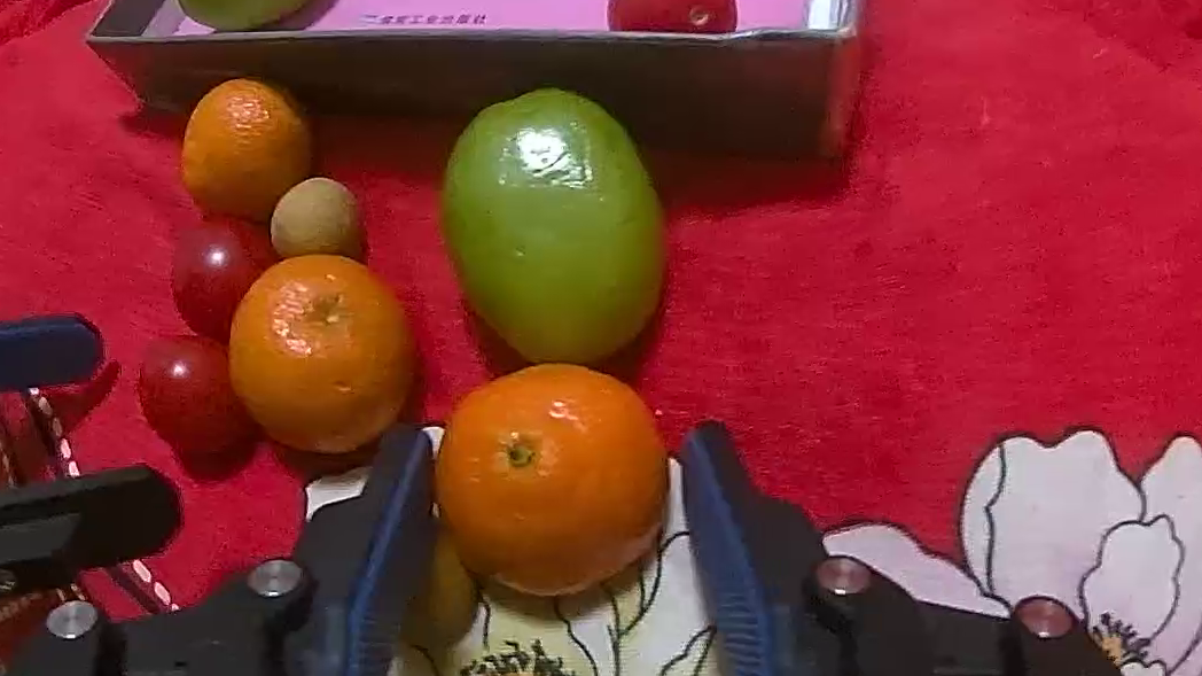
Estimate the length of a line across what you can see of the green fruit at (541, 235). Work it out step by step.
Actual size ≈ 4.1 cm
Opposite edges: (454, 265), (657, 197)
Size in pixels = √((657 − 454)² + (265 − 197)²) = 214 px
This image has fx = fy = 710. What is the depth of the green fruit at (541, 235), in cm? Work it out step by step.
Distance = focal length × actual size ÷ size in pixels = 710 × 4.1 ÷ 214 = 13.6 cm
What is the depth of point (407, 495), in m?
0.100
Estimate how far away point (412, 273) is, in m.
0.160
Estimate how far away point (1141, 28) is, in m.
0.137
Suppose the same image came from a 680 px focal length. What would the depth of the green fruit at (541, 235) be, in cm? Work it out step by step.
Distance = focal length × actual size ÷ size in pixels = 680 × 4.1 ÷ 214 = 13.0 cm
